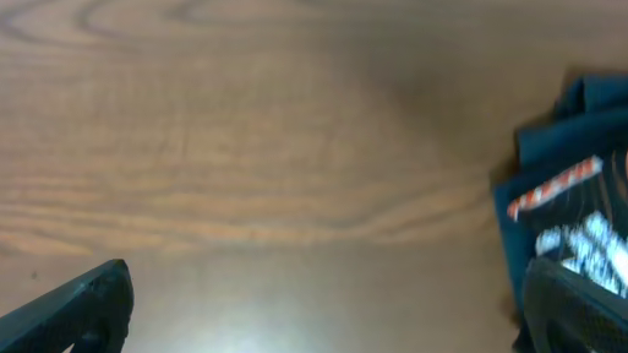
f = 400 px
the jersey at (622, 208) depth estimate = 25.9 cm.
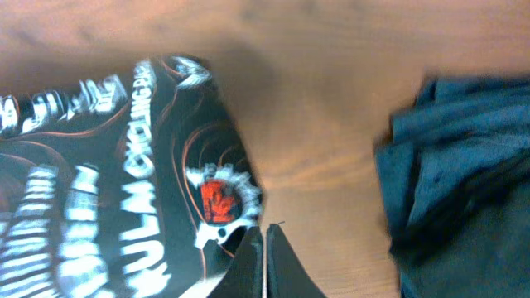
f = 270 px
the navy cloth at (464, 182) depth estimate = 31.4 cm.
